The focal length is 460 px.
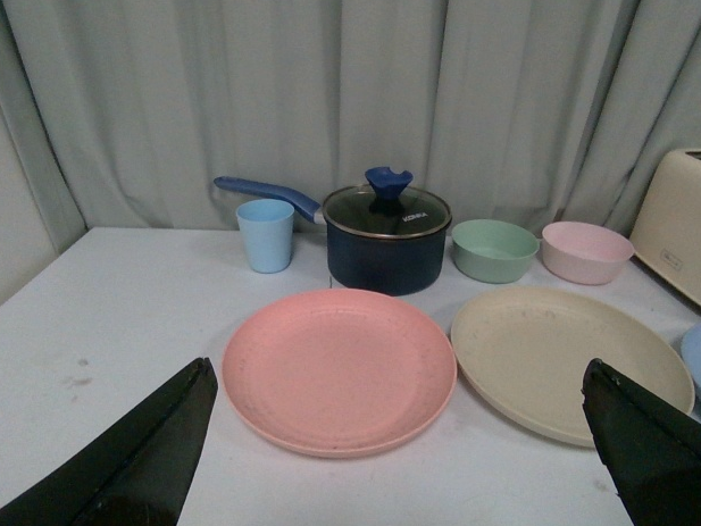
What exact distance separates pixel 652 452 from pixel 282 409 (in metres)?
0.374

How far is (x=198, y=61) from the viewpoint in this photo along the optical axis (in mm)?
578

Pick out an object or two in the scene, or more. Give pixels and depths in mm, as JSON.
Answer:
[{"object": "pink plate", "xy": [338, 367], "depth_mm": 471}]

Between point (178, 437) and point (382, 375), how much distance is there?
0.393m

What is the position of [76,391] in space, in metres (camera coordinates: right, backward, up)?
(-0.269, -0.439, -0.126)

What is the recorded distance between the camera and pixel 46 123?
2.030ft

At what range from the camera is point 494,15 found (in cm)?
53.2

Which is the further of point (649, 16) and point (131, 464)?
point (649, 16)

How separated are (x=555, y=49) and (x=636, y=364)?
388 mm

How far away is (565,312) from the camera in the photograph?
21.31 inches

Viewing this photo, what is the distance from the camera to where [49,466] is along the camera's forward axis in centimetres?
36.7

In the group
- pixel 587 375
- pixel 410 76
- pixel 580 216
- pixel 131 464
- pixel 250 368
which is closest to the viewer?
pixel 131 464

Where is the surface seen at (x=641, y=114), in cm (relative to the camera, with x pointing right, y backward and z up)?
(38.8, -60.2, 19.9)

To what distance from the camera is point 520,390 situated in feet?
1.443

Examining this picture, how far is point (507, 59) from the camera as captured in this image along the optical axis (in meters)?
0.559

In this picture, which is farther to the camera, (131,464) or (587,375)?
(587,375)

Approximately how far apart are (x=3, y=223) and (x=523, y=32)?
2.268ft

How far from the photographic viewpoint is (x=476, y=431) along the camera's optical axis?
0.404 meters
